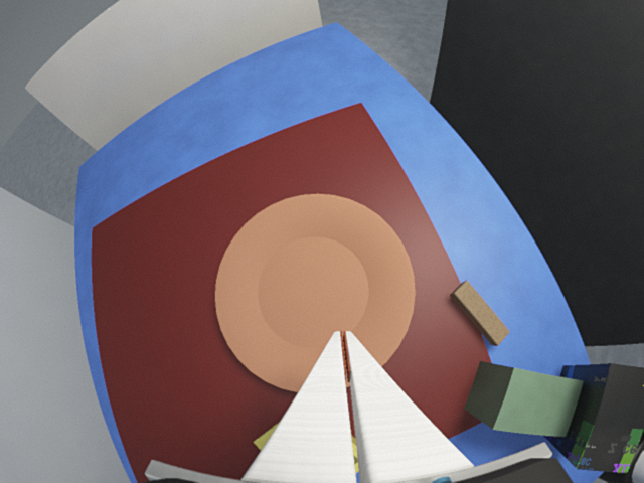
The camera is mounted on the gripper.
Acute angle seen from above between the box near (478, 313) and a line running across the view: 52 degrees
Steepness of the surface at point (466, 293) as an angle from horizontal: 0 degrees
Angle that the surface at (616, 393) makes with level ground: 22 degrees
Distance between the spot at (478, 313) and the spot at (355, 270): 119 millimetres
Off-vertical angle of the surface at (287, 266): 90 degrees
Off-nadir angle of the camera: 20 degrees
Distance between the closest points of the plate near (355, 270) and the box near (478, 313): 36 millimetres
